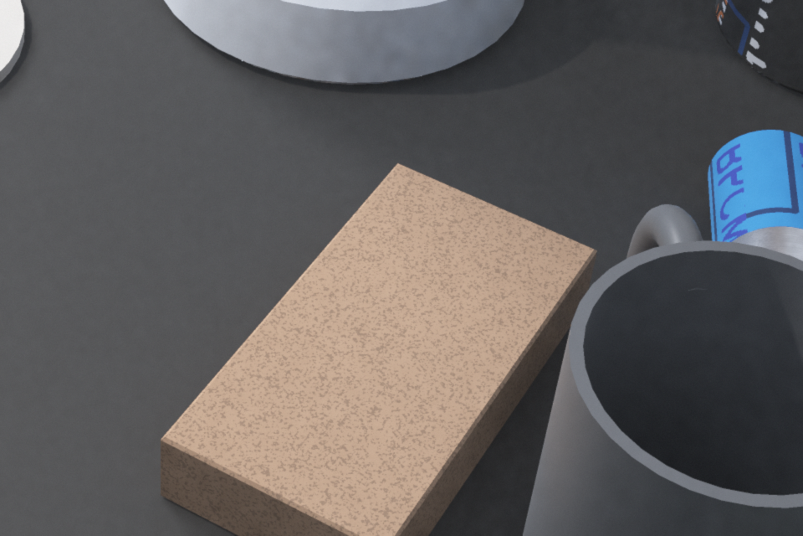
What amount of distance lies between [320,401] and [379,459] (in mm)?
22

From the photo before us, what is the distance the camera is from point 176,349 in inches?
18.73

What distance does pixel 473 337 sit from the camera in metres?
0.457

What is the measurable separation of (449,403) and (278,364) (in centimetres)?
4.3

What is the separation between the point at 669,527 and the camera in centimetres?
36.2

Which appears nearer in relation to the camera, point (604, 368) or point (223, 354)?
point (604, 368)

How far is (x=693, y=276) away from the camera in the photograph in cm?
40.5

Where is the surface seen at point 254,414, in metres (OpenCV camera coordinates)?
(-0.035, 0.035, 0.434)

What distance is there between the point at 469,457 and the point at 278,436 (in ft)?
0.161

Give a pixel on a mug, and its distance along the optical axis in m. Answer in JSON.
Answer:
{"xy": [679, 394], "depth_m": 0.434}

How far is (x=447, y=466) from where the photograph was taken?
16.87 inches

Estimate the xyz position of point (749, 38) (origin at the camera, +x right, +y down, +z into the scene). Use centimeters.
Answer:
(10.8, -7.1, 57.0)

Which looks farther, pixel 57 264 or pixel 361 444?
pixel 57 264

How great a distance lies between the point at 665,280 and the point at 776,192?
0.327 feet

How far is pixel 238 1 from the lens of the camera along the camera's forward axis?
0.539m

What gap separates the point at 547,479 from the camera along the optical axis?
395mm

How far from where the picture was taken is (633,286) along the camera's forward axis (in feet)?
1.308
